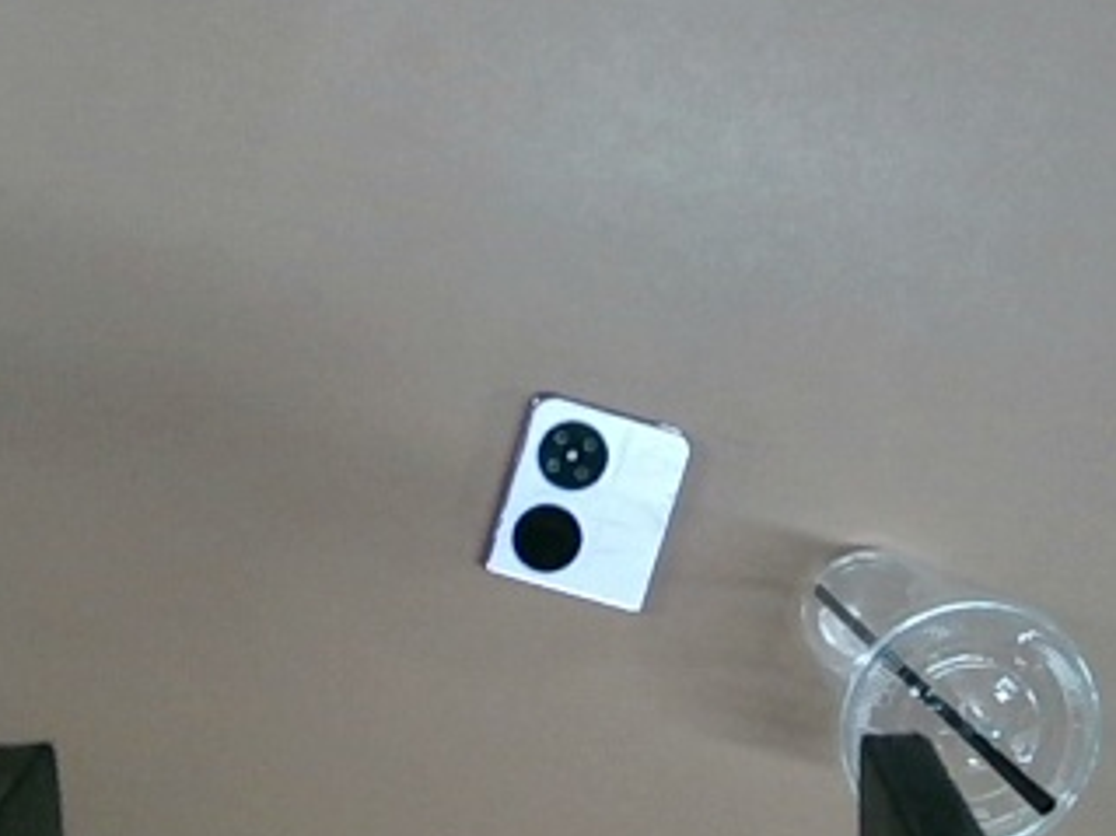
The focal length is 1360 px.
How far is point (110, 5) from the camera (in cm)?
60.4
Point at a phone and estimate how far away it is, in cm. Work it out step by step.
Position in the image: (585, 505)
Opposite edges: (562, 591), (614, 413)
Size in the image = sqrt((614 - 562)^2 + (591 - 413)^2) = 185 px
Real size: about 8.5 cm
Depth = focal length * real size / size in the image = 1360 * 8.5 / 185 = 62.5 cm
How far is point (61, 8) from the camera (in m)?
0.603
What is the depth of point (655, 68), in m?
0.617
